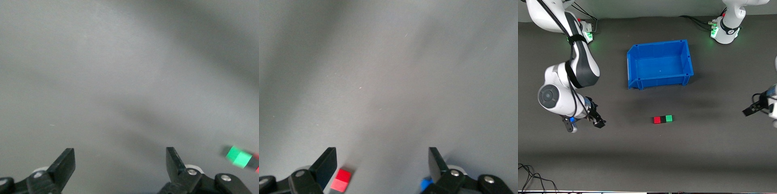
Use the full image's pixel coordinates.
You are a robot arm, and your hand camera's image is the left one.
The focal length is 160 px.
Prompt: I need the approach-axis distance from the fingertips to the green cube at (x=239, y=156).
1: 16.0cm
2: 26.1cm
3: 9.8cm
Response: 2

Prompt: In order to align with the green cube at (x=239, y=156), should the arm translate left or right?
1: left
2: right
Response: 2

